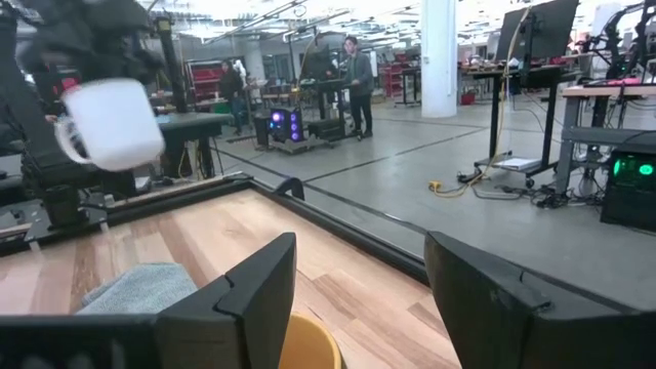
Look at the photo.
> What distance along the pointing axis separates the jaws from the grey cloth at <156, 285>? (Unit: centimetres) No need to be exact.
Approximately 23 centimetres
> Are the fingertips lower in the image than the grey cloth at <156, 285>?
No
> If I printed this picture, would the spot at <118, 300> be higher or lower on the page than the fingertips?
Lower
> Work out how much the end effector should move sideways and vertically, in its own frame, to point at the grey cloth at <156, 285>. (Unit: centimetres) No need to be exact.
22 centimetres to the left / 19 centimetres down
